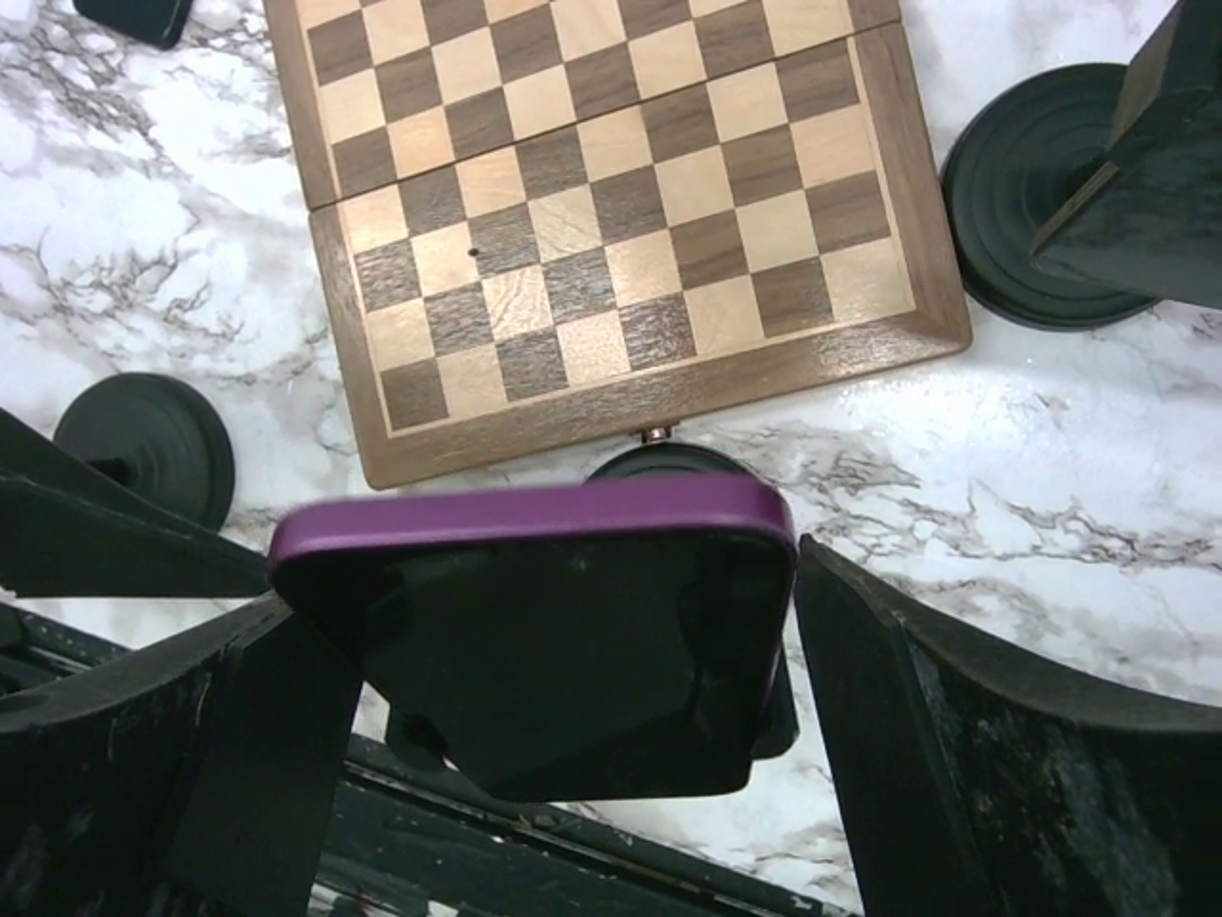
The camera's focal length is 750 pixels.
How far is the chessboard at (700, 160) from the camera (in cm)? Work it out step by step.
True size ≈ 28.8 cm
Edges: (316, 246), (920, 112)
Apparent size = √((920 − 316)² + (246 − 112)²) = 619 px
Depth = focal length × true size ÷ apparent size = 750 × 28.8 ÷ 619 = 34.9 cm
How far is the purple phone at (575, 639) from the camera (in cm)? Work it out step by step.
True size ≈ 7.2 cm
Edges: (346, 650), (779, 630)
Apparent size = √((779 − 346)² + (650 − 630)²) = 433 px
Depth = focal length × true size ÷ apparent size = 750 × 7.2 ÷ 433 = 12.5 cm
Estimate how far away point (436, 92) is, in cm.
35.8
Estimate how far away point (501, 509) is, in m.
0.103
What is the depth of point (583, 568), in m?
0.106
